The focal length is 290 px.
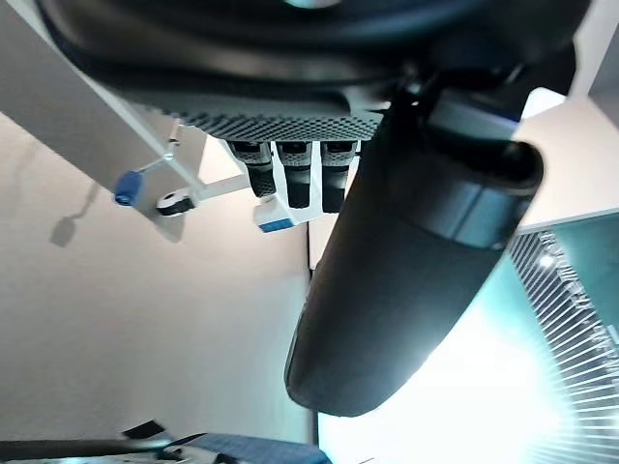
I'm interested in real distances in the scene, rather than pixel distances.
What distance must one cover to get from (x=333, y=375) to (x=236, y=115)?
0.210 feet

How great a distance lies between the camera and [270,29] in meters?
0.043

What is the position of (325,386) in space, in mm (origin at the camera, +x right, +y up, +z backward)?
(1, -36, -71)

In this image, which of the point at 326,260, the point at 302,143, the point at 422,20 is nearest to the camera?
the point at 422,20

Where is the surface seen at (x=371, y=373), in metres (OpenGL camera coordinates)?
(0.012, -0.031, -0.069)

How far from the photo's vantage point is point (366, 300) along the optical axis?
0.198 ft

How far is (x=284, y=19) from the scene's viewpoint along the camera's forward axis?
4.2 cm

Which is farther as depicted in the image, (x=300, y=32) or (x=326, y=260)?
(x=326, y=260)

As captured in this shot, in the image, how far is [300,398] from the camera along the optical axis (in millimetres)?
77

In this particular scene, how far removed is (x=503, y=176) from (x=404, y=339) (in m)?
0.037

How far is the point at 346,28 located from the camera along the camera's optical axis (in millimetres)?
43

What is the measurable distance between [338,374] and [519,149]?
0.196 feet

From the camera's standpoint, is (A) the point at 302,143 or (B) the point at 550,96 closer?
(B) the point at 550,96

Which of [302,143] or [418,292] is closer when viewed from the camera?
[418,292]

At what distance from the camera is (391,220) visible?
0.173 ft

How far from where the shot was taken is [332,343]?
0.067 metres

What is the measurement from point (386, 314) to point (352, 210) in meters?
0.023

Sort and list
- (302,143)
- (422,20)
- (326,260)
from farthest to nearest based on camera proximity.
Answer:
(302,143) > (326,260) > (422,20)

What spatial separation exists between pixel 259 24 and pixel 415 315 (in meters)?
0.057

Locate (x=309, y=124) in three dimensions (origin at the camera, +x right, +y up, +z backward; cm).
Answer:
(-0.3, 2.9, -7.1)

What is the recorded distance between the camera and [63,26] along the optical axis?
42mm

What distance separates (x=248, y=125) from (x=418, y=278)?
0.181 feet

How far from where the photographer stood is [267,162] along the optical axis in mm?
170
